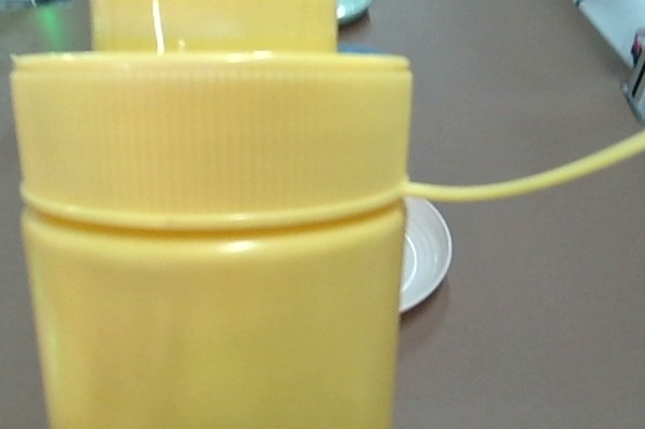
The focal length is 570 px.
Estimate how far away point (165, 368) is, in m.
0.07
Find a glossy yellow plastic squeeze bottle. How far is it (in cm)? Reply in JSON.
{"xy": [213, 160], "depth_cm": 6.6}
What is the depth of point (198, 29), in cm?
7.1
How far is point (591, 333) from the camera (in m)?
0.47
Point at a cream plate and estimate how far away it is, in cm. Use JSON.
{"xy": [427, 247], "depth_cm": 53.6}
